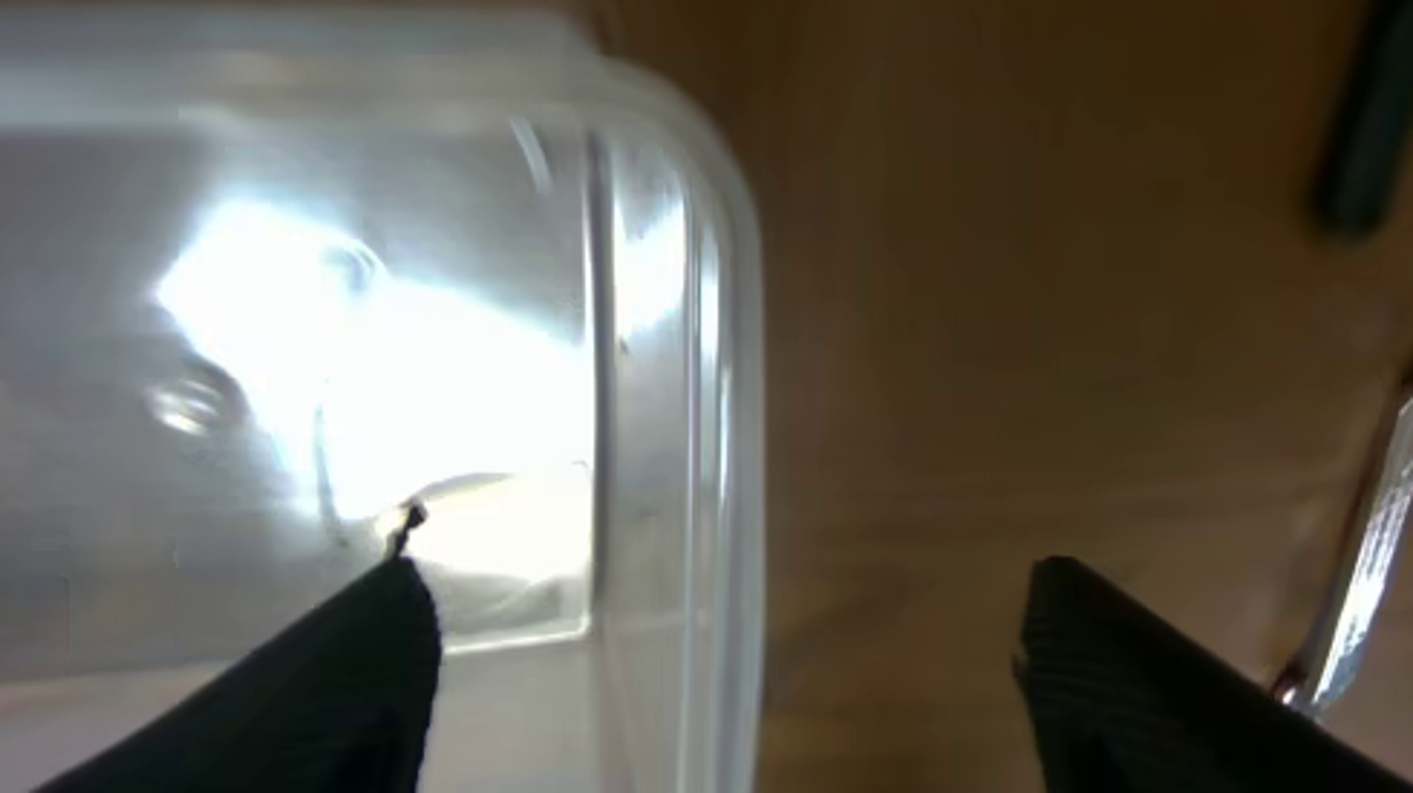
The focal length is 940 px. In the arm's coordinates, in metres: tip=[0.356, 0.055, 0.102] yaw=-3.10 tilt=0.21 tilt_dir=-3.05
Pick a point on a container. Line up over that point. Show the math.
Container: pixel (275, 269)
Going straight down, the gripper lands at: (609, 236)
Error right in the image ≈ -0.068 m
Error up in the image ≈ -0.003 m
Image right, in the arm's axes = (cos(yaw), sin(yaw)) = (cos(-3.10), sin(-3.10)) = (-0.999, -0.042)
Image up, in the arm's axes = (-sin(yaw), cos(yaw)) = (0.042, -0.999)
Move = error right * image right + error up * image up = -0.068 * (-0.999, -0.042) + (-0.003) * (0.042, -0.999) = (0.068, 0.006) m
Target = tip + move = (0.356, 0.055) + (0.068, 0.006) = (0.424, 0.061) m
Length of the move = sqrt(0.068^2 + 0.006^2) = 0.068 m
Lined up before the move (within 0.02 m)? 0.068 >= 0.02, so no
